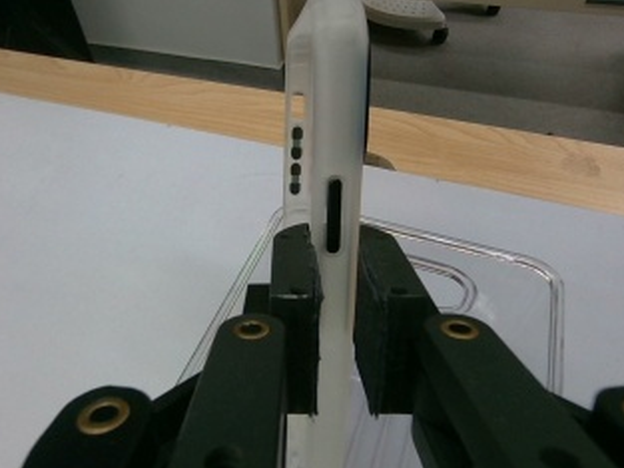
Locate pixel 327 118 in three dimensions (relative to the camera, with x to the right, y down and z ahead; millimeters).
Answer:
(3, -21, 80)

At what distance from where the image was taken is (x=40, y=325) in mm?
215

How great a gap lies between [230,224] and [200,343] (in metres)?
0.078

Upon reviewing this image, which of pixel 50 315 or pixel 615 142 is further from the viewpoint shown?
pixel 615 142

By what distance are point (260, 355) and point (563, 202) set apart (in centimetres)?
28.5

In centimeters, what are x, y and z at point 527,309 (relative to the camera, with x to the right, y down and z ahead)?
(10.4, 3.7, 21.4)

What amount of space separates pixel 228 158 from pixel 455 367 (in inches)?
10.15

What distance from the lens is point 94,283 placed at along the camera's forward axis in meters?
0.231

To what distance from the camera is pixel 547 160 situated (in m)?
0.316

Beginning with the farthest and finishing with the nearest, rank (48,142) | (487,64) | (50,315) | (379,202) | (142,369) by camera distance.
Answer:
(487,64), (48,142), (379,202), (50,315), (142,369)

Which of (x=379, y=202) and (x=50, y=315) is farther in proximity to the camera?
(x=379, y=202)

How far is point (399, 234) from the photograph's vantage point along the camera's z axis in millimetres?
249

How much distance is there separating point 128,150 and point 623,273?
0.313 metres

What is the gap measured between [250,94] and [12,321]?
261 mm

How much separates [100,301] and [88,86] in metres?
0.276

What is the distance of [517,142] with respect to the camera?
12.99 inches

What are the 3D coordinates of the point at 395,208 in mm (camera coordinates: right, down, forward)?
(50, -16, 261)

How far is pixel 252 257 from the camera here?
0.786 ft

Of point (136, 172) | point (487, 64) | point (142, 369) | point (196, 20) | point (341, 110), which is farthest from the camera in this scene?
point (487, 64)

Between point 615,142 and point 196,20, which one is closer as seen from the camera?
point 615,142

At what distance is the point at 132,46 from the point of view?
155.0 centimetres

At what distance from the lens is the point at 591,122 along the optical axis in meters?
1.310

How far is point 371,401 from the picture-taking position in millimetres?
85
